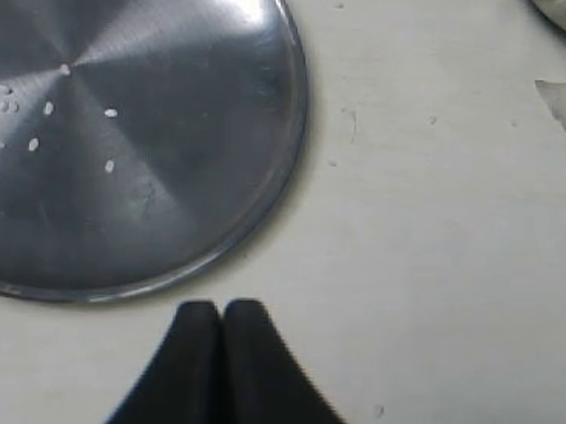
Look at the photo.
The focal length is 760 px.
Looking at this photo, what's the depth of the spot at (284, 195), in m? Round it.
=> About 0.32 metres.
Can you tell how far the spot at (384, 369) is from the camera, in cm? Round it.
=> About 31 centimetres.
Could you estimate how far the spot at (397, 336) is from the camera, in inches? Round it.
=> About 12 inches.
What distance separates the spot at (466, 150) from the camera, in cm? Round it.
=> About 36 centimetres.
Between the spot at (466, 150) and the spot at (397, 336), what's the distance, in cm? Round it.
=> About 10 centimetres.
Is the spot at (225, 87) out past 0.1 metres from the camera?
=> Yes.
